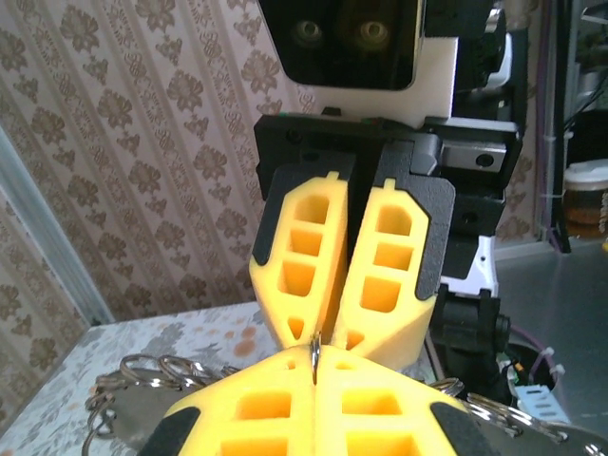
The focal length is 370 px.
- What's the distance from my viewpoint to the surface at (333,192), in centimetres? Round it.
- 12 cm from the camera.
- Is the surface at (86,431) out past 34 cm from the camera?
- yes
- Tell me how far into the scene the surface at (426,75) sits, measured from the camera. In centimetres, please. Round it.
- Estimated at 12 cm.
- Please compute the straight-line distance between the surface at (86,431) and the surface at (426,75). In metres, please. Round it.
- approx 0.70 m
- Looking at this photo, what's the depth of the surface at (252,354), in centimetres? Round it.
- About 64 cm.
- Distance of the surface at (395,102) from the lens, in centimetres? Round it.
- 14 cm.
